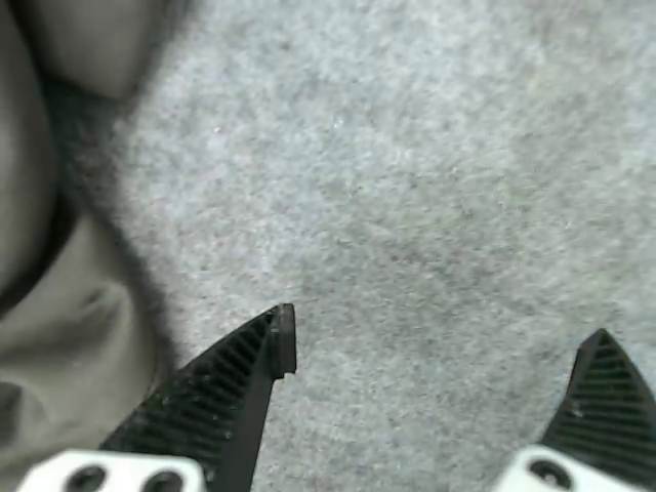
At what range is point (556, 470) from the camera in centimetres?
7.0

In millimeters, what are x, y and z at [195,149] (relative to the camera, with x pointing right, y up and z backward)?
(-31, 23, -120)

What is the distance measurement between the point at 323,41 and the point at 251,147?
0.032 meters

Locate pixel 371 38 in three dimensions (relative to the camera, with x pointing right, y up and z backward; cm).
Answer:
(1.3, 5.0, -11.6)

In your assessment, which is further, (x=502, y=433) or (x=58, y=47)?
(x=502, y=433)

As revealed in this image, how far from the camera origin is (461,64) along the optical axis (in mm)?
119

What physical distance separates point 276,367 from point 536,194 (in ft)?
0.278

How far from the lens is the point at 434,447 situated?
15.0 cm

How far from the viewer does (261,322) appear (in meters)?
0.113

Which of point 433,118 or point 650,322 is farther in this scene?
point 650,322

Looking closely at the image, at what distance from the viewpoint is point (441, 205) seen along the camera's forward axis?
12.8cm

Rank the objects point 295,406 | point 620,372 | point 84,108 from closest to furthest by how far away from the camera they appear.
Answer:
point 620,372 → point 84,108 → point 295,406

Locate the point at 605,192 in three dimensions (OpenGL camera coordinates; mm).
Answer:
(80, 13, -131)

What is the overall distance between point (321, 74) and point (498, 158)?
0.172ft

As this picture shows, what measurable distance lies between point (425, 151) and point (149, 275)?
8.2 cm

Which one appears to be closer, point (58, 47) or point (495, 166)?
point (58, 47)

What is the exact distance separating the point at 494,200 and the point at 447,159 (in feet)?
0.059

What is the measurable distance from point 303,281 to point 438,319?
0.042m

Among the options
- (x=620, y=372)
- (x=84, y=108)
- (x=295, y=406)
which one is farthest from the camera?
(x=295, y=406)

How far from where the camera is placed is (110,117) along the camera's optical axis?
0.117 meters

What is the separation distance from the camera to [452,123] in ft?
0.403

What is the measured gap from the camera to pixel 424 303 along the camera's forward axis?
0.136 metres

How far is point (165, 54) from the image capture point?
11.4 centimetres
